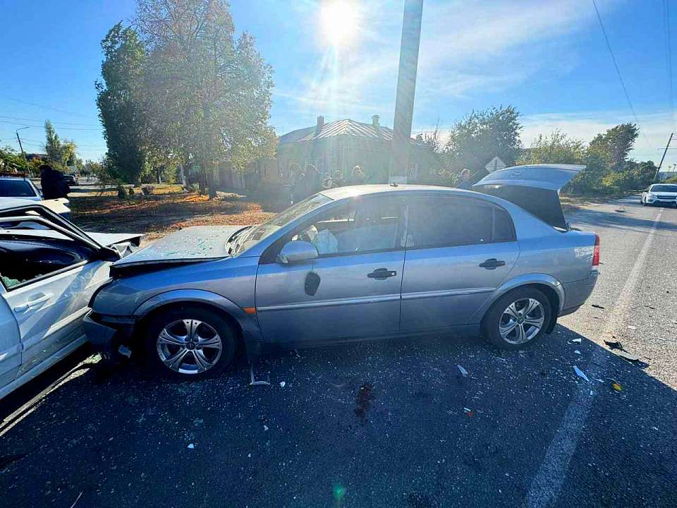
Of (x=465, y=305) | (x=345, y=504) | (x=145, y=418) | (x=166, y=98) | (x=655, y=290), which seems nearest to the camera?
(x=345, y=504)

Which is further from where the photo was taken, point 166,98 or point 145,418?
point 166,98

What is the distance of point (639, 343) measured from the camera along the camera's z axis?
10.4 ft

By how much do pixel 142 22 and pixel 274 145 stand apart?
8.48 metres

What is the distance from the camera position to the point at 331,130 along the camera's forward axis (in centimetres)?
2336

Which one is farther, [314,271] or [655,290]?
[655,290]

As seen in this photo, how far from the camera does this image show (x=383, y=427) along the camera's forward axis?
211cm

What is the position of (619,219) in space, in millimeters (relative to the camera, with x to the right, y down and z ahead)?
(12540, -1526, 12922)

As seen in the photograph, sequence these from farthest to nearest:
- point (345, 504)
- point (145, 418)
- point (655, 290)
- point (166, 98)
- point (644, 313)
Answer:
point (166, 98), point (655, 290), point (644, 313), point (145, 418), point (345, 504)

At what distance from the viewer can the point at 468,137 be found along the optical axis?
29.2 m

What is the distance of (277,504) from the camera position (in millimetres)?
1618

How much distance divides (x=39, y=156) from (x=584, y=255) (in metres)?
93.1

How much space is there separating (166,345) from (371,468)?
1.87 meters

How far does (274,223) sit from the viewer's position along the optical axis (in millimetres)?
2984

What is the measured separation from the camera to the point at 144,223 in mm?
9961

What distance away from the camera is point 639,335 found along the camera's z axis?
132 inches

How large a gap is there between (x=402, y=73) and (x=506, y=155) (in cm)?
2846

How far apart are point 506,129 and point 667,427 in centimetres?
3302

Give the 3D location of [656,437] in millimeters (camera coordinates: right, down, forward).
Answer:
(2229, 1281, 2027)

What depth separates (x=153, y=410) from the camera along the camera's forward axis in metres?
2.23

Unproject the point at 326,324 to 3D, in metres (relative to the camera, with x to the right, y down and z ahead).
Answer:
(-0.11, 0.63, 2.58)

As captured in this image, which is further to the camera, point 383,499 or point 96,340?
point 96,340

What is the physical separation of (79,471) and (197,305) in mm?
1178
